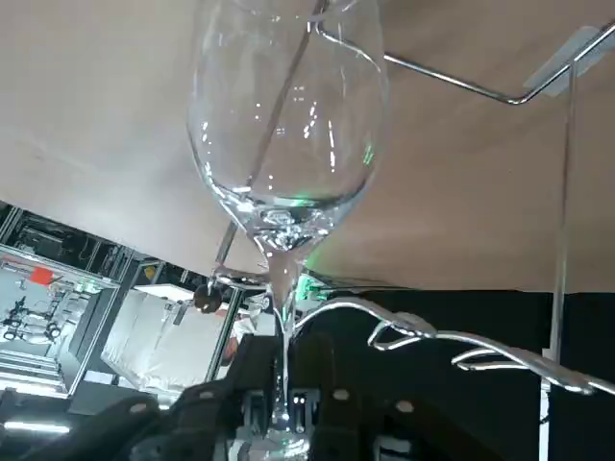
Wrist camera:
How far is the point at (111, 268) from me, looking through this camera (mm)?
Approx. 4401mm
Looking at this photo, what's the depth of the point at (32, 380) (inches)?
Approx. 175.6in
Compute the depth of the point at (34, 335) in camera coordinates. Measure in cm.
Approx. 466.7cm
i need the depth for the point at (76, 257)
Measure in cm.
Approx. 439.1cm
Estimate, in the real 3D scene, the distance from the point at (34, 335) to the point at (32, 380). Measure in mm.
Approx. 548mm
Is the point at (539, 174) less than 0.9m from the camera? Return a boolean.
True
